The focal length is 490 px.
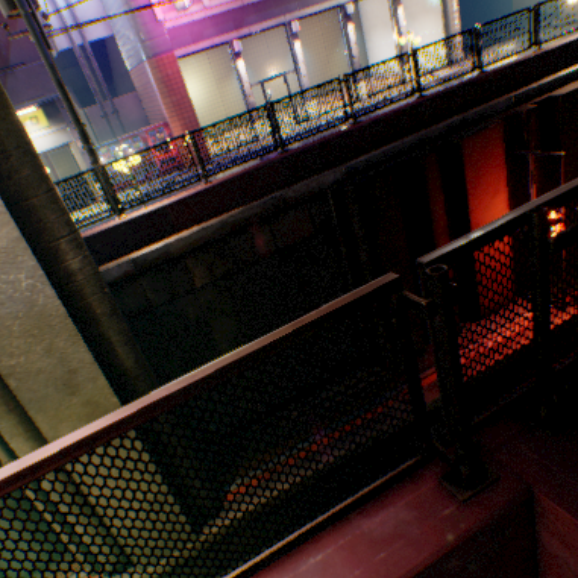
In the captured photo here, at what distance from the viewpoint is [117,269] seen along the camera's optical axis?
1142 cm

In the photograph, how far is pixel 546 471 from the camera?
98.0 inches

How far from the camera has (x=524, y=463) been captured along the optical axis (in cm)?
257

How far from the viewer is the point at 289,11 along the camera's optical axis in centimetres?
2230

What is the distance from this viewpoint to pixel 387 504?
2.60m

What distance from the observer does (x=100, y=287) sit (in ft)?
30.7

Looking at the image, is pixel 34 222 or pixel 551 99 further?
pixel 551 99

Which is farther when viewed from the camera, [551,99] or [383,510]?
[551,99]

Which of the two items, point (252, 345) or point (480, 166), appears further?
point (480, 166)

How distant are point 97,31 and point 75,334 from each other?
20.2 metres

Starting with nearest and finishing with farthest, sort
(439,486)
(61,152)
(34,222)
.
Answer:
(439,486) < (34,222) < (61,152)

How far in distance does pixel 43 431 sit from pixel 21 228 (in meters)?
3.87

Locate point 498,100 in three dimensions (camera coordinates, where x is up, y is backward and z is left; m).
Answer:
(5.52, -15.00, -6.23)

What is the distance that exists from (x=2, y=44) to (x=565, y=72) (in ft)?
61.9

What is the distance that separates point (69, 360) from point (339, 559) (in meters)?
7.96

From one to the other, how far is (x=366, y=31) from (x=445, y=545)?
34149 mm

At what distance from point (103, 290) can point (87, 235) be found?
2583mm

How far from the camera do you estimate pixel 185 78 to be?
28213mm

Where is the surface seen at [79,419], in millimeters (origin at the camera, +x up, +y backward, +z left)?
(-2620, -9407, 4152)

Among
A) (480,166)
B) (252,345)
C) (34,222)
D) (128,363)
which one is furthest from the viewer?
(480,166)

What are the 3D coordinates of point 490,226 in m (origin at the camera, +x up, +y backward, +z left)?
(0.29, -2.39, -0.98)

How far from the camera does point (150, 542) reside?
10917 millimetres

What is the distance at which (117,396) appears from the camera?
9617 millimetres
